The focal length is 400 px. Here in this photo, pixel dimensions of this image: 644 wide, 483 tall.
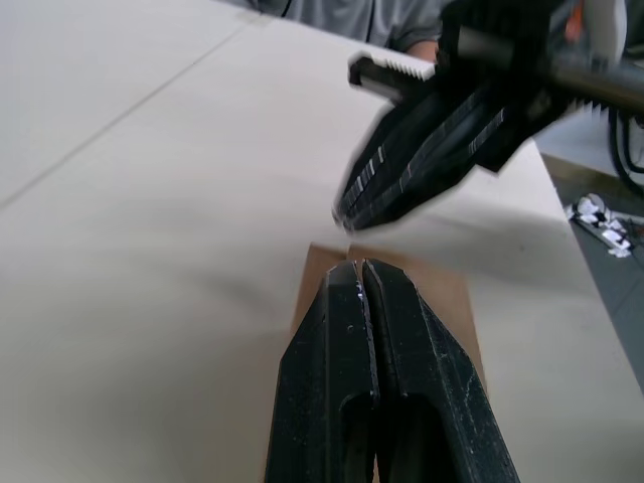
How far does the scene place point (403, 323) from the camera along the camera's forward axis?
66mm

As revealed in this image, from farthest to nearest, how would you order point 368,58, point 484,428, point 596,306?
point 596,306, point 368,58, point 484,428

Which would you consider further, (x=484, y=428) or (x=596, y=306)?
(x=596, y=306)

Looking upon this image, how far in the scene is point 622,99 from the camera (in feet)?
0.401

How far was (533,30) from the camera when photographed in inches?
4.56

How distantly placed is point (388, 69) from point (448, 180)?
0.076 m

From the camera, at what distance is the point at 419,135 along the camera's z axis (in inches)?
4.34

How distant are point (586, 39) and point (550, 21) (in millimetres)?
27

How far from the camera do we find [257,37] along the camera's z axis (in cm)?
46.1

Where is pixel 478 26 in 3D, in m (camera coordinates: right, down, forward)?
(0.047, -0.064, 0.119)

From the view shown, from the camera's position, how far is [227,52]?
15.97 inches

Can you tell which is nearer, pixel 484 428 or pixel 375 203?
pixel 484 428

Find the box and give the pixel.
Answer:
[458, 302]

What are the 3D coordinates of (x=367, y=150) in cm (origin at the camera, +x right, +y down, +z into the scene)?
(1.3, -2.5, 11.2)

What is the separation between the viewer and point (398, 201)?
0.340 feet

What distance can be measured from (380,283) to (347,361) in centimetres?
2.0

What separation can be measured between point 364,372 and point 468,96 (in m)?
0.093

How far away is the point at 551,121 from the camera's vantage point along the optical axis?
5.30 inches
